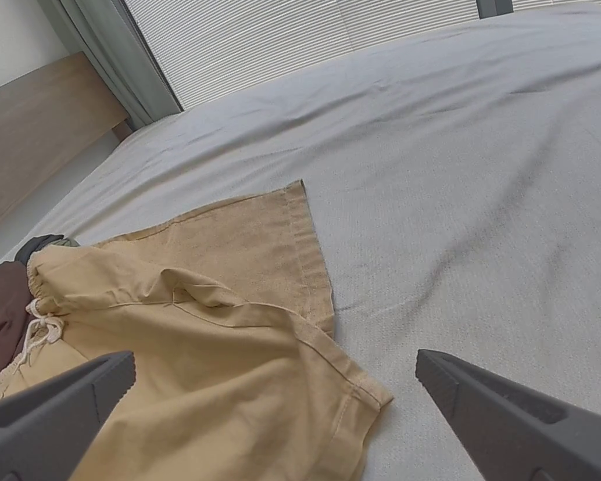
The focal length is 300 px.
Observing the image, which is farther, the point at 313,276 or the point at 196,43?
the point at 196,43

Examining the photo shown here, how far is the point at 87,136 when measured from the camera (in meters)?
1.026

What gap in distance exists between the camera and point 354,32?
98.1 cm

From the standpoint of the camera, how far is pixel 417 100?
441 mm

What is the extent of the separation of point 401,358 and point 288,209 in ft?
0.700

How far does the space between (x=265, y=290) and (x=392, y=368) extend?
5.04 inches

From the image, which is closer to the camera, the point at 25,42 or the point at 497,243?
the point at 497,243

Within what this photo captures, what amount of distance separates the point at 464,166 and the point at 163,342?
335 millimetres

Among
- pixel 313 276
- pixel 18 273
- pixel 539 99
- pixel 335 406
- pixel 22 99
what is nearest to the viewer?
pixel 335 406

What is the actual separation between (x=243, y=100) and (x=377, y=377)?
2.993 ft

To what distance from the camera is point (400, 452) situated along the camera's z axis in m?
0.149

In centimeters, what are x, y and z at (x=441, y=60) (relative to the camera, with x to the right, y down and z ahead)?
(31.1, -37.4, 54.8)

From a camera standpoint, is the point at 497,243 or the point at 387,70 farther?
the point at 387,70

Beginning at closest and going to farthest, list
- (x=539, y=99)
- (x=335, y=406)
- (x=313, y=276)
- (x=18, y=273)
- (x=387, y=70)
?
(x=335, y=406), (x=313, y=276), (x=539, y=99), (x=18, y=273), (x=387, y=70)

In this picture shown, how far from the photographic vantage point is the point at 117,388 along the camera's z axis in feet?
0.254

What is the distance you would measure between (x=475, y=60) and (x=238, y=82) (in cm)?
98.2

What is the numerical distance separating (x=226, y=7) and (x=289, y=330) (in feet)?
4.139

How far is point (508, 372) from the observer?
0.501ft

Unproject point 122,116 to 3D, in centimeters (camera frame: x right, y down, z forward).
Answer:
(-83.1, -56.5, 118.6)

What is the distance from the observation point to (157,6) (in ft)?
3.135

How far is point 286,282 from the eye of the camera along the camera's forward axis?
270mm

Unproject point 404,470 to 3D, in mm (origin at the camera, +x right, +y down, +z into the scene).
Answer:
(57, 125, 141)

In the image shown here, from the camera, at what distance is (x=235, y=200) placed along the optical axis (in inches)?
16.02
